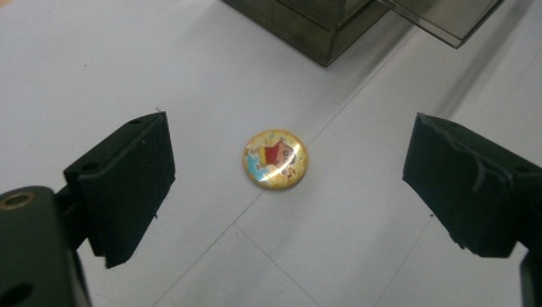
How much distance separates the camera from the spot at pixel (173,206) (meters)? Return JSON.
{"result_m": 0.179}
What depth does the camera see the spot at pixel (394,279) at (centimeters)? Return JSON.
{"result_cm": 16.2}
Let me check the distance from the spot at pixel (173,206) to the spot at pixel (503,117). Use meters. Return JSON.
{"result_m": 0.253}
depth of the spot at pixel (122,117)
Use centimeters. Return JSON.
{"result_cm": 20.8}
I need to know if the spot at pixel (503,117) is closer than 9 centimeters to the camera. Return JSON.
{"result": false}
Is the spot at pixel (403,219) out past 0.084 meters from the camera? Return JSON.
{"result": true}
